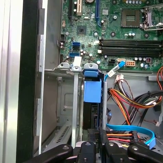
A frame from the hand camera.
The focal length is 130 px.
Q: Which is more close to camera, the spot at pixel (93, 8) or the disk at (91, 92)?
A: the disk at (91, 92)
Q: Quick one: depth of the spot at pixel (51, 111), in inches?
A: 10.9 in
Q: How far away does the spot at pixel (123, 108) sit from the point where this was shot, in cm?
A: 25.6 cm
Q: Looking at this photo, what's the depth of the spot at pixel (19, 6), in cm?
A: 34.7 cm
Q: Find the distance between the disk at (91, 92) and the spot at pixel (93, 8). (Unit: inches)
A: 9.3 in
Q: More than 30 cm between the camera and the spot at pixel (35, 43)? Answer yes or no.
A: no
